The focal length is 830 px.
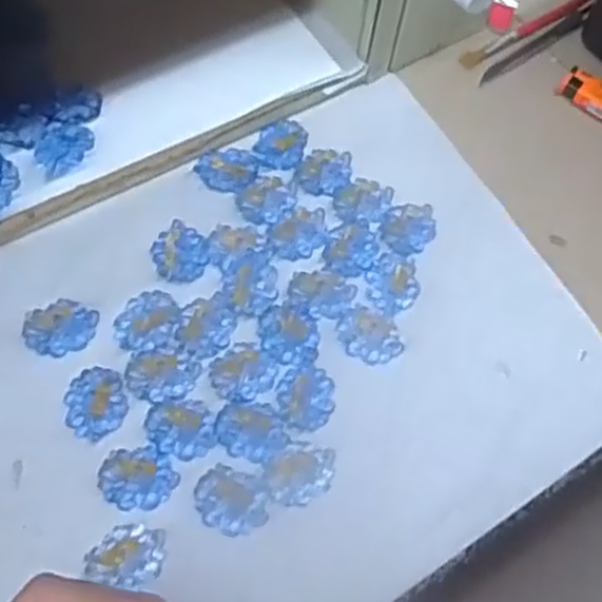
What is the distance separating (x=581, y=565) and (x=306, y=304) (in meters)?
0.799

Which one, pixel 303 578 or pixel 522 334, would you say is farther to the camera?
pixel 522 334

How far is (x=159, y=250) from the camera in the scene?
0.480 metres

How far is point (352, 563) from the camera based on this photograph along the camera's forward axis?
0.416 meters

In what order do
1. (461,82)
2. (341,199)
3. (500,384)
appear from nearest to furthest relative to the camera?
(500,384), (341,199), (461,82)

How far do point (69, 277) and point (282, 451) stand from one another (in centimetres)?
15.4

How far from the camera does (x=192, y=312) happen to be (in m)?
0.465

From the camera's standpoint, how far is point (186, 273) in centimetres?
47.6

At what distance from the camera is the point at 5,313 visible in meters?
0.455

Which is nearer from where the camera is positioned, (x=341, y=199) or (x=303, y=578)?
(x=303, y=578)

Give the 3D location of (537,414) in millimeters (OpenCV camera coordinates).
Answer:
(131, 63, 452)

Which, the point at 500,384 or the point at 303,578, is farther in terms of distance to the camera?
the point at 500,384

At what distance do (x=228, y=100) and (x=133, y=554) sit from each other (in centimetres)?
27.3

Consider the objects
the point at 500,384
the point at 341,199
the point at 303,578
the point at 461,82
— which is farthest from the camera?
the point at 461,82

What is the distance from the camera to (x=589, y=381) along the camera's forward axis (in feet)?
1.511

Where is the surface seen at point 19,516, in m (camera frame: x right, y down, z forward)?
(-0.137, 0.105, 0.415)

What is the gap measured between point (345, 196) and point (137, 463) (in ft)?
0.656

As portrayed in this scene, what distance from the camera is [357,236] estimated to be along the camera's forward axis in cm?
49.5

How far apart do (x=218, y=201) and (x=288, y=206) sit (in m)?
0.042

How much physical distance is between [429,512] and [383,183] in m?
0.202

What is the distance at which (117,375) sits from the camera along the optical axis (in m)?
0.446

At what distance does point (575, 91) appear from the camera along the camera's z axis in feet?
1.800

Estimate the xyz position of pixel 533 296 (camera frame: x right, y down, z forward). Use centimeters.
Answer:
(13.8, -0.3, 48.3)
